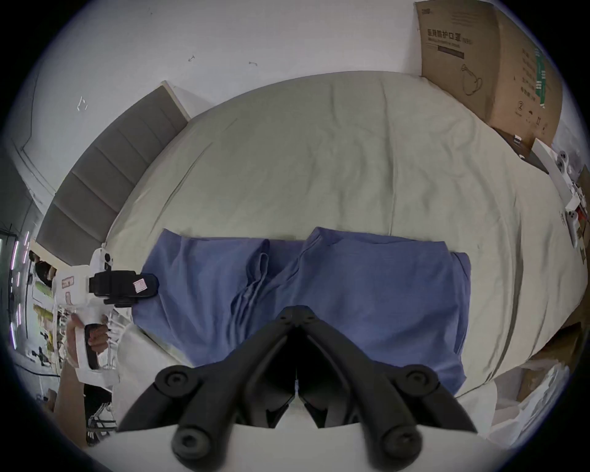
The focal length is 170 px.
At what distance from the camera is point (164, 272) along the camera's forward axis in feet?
0.752

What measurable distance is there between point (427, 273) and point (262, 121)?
0.521 meters

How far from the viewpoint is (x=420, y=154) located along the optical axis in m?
0.231

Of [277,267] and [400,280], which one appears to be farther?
[277,267]

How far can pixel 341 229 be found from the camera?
0.674 ft

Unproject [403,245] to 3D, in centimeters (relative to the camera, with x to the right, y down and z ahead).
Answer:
(11.8, 1.0, 16.7)

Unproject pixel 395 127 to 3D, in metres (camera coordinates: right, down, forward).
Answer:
(0.211, -0.226, 0.280)

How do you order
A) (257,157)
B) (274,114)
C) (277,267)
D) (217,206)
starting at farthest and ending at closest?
(274,114), (257,157), (217,206), (277,267)

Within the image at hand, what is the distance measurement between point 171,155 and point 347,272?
31.86 inches

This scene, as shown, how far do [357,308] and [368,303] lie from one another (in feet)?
0.037

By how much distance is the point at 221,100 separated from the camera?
834mm

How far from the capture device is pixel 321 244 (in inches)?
7.25

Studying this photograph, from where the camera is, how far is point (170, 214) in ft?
1.085

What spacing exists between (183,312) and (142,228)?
33.3 centimetres

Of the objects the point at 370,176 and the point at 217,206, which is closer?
the point at 370,176

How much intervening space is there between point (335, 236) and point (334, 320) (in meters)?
0.091

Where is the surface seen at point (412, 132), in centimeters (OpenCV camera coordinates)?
(23.9, -21.2, 26.3)

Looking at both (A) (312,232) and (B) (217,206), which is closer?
(A) (312,232)

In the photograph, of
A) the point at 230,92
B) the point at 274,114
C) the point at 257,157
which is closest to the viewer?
the point at 257,157

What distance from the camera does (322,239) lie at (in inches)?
7.35

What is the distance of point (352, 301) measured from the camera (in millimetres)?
153

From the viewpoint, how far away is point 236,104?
66.7 centimetres

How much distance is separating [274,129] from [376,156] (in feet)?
0.849
